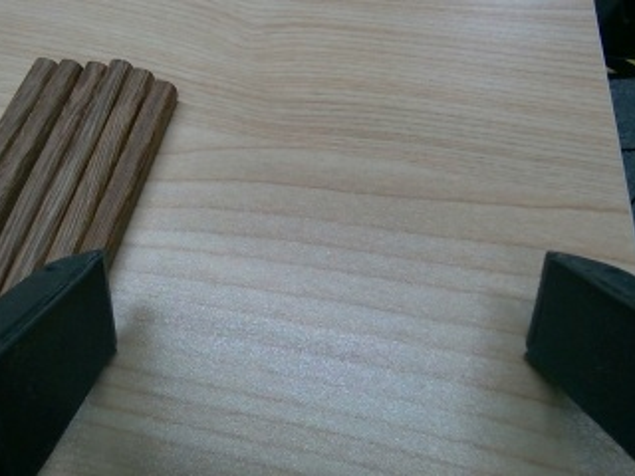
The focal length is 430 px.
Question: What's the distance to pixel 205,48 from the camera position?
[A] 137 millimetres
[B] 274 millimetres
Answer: [A] 137 millimetres

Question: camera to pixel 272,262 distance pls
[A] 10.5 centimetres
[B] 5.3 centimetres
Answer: [A] 10.5 centimetres

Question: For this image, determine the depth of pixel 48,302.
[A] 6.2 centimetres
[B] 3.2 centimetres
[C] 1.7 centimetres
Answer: [A] 6.2 centimetres

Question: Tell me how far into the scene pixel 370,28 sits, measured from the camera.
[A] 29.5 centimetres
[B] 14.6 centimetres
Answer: [B] 14.6 centimetres

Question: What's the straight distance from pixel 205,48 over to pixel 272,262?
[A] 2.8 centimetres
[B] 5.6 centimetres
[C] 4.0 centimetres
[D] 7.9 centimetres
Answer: [D] 7.9 centimetres

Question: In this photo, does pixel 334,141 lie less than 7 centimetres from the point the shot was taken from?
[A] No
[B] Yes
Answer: [A] No

